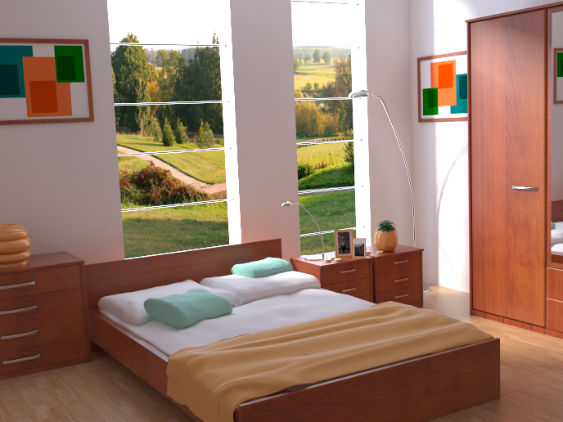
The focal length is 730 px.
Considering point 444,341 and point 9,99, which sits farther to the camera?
point 9,99

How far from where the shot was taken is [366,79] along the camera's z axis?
5.77 m

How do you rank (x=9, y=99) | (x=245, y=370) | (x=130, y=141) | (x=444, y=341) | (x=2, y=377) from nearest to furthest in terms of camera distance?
(x=245, y=370) → (x=444, y=341) → (x=2, y=377) → (x=9, y=99) → (x=130, y=141)

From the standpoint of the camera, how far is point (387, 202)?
5980 mm

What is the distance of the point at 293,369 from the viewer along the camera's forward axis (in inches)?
122

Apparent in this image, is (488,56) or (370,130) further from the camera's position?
(370,130)

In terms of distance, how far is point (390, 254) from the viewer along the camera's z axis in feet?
16.8

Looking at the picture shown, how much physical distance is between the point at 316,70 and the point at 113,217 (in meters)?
3.50

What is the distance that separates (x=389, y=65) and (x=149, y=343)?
128 inches

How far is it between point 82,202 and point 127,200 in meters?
2.35

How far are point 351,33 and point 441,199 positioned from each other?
152 centimetres

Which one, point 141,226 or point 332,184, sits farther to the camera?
point 332,184

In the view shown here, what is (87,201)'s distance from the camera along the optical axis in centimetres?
465

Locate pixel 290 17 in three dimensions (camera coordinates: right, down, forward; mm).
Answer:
(62, -1423, 5349)

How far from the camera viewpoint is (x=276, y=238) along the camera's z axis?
5.44 m

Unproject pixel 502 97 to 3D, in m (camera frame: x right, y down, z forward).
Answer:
(1.40, -0.72, 4.66)

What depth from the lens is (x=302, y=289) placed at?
181 inches

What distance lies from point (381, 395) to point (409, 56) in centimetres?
355

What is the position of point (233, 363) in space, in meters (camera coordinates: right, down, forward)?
(-0.21, 0.68, 3.21)

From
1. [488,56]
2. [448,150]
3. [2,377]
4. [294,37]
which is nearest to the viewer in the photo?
[2,377]

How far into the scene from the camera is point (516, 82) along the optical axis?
455 cm

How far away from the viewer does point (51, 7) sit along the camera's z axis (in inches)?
175

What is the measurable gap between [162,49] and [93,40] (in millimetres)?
2473
